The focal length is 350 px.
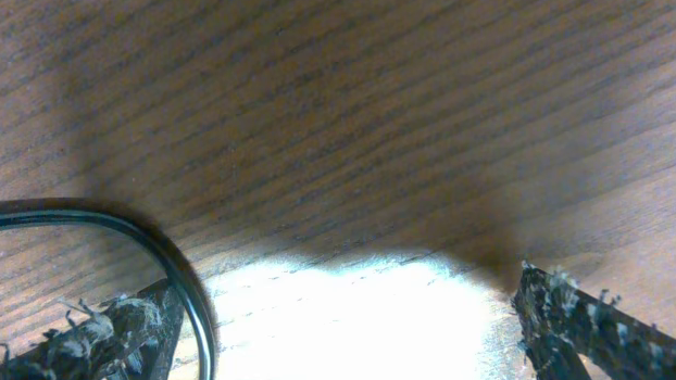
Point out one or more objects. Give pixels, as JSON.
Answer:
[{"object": "thin black cord", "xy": [179, 276]}]

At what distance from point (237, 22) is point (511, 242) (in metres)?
0.09

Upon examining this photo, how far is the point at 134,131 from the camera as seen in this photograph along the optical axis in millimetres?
82

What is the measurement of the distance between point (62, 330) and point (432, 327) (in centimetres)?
10.6

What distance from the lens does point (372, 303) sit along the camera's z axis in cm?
10.1

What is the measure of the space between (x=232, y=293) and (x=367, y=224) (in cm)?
4.2

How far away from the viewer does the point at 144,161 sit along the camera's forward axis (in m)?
0.08

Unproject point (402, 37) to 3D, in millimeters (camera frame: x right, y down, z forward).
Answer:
(14, -34, 78)

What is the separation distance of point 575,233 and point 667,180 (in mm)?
27

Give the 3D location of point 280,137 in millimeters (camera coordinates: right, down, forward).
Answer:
(-14, -13, 84)

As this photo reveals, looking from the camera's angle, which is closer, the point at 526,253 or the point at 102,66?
the point at 102,66

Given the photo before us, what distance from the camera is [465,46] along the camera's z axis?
7.9 centimetres

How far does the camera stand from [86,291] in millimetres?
95

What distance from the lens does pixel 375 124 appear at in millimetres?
84

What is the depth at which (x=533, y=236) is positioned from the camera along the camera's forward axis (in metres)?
0.10

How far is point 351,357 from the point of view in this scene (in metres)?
0.11
